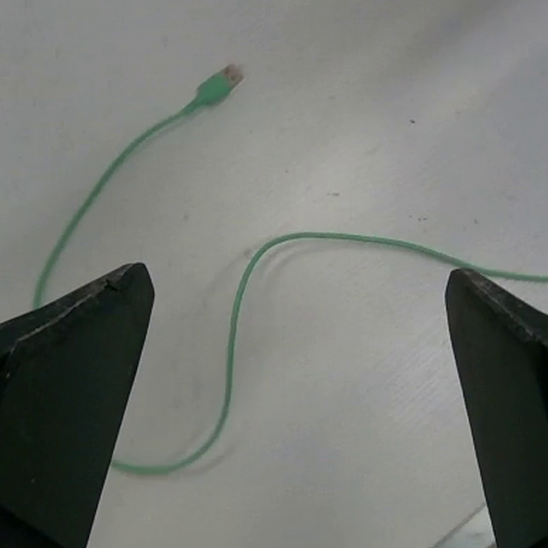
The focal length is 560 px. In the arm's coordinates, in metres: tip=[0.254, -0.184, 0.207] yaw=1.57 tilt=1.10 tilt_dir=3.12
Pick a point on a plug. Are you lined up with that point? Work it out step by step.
Plug: at (221, 84)
Going straight down, the gripper lands at: (295, 311)
Error right in the picture ≈ -0.049 m
Error up in the picture ≈ 0.144 m
Picture right, in the arm's axes = (cos(yaw), sin(yaw)) = (cos(1.57), sin(1.57)) = (0.001, 1.000)
Picture up, in the arm's axes = (-sin(yaw), cos(yaw)) = (-1.000, 0.001)
Move = error right · picture right + error up · picture up = -0.049 · (0.001, 1.000) + 0.144 · (-1.000, 0.001) = (-0.144, -0.049) m
Goal = tip + move = (0.254, -0.184) + (-0.144, -0.049) = (0.110, -0.233) m
Distance to move = √((-0.144)² + (-0.049)²) = 0.152 m
Lined up (within 0.02 m)? 0.152 ≥ 0.02, so no
